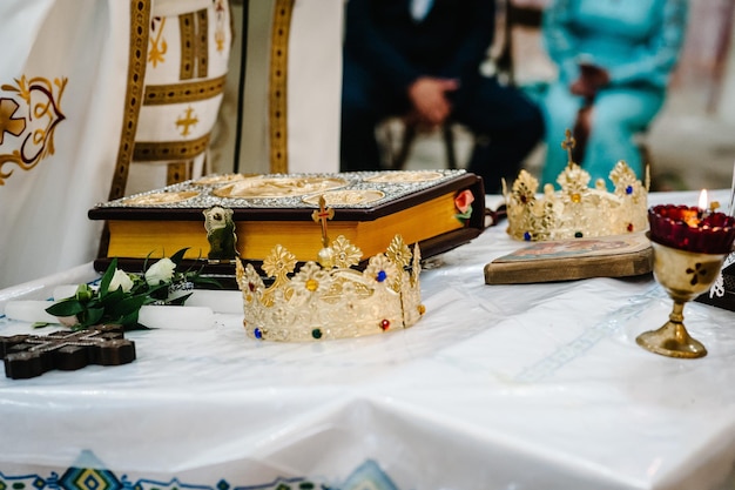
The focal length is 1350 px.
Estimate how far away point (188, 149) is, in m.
1.733
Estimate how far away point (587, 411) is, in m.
1.032
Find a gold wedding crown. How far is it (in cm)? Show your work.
Position in the image: (330, 292)
Edges: (243, 299), (417, 282)
Size in pixels = √((417 − 243)² + (299 − 282)²) = 175 px
Actual size ≈ 15.3 cm
Depth = focal length × actual size ÷ size in pixels = 1350 × 15.3 ÷ 175 = 118.0 cm
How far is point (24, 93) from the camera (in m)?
1.464
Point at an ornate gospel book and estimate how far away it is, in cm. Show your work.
Position in the image: (296, 213)
Edges: (92, 216), (483, 202)
Size in pixels = √((483 − 92)² + (216 − 202)²) = 391 px
Actual size ≈ 39.8 cm
Depth = focal length × actual size ÷ size in pixels = 1350 × 39.8 ÷ 391 = 137.4 cm
